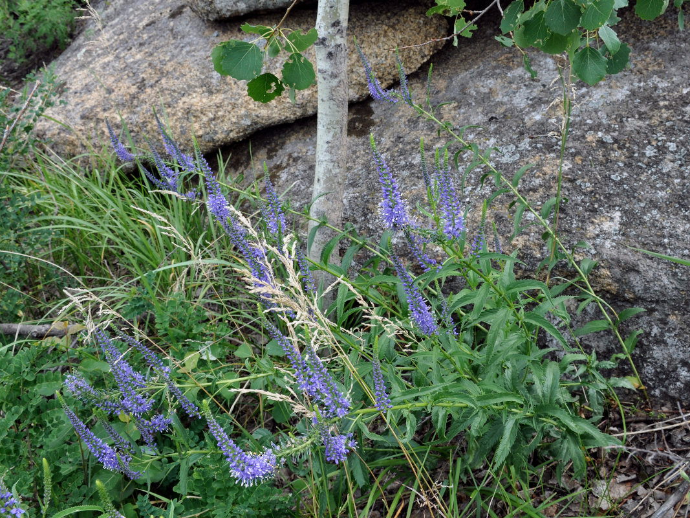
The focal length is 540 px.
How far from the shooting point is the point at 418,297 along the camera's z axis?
2.05 metres

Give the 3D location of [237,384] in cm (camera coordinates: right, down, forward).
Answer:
(-57, 66, 284)

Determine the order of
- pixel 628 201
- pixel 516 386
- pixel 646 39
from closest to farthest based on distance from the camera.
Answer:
pixel 516 386 → pixel 628 201 → pixel 646 39

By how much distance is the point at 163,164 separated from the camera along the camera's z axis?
2.84 metres

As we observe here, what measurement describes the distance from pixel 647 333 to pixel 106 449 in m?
2.51

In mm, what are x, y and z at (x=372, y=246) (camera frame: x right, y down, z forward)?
(168, -78, 3327)

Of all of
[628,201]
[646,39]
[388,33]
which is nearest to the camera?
[628,201]

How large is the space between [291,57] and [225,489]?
1.90 m

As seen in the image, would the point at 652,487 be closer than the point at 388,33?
Yes

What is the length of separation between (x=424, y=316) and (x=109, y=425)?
1314 mm

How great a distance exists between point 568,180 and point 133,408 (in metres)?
2.54

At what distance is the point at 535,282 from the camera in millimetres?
2078

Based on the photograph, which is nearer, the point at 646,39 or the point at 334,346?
the point at 334,346

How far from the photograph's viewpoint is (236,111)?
4377 mm

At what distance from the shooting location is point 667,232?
107 inches

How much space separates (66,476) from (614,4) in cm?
304

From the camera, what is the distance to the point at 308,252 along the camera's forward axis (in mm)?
2850

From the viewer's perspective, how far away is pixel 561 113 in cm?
337

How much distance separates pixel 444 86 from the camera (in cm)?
404

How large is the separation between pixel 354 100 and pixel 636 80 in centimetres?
199

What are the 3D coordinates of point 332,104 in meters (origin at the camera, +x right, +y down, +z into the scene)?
(-0.07, -0.84, 2.92)

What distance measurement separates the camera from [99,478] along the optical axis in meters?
2.41
